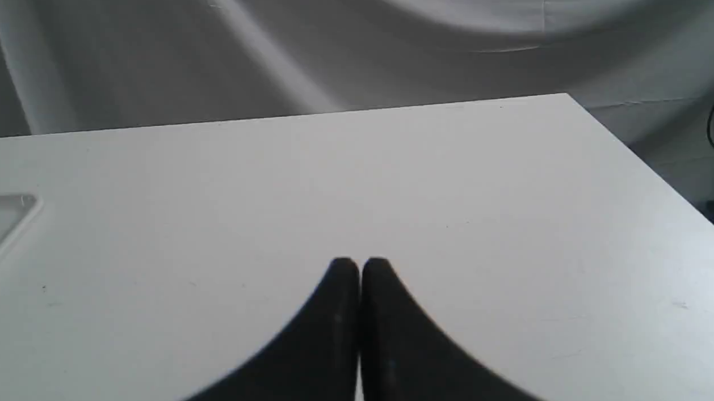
Need depth of point (168, 373) from the camera. (in mm)
=> The distance from the camera to point (168, 373) is 334 mm.
Tell me how far into the scene point (217, 246) sits, measured from the camera. (in mm)
=> The image puts point (217, 246) at a depth of 446 mm.
point (249, 211) or point (471, 124) nearer to camera
=> For point (249, 211) versus point (471, 124), closer to the camera is point (249, 211).
please estimate depth for point (136, 110)
(in mm)
=> The distance between the lens and point (136, 110) is 1176 mm.
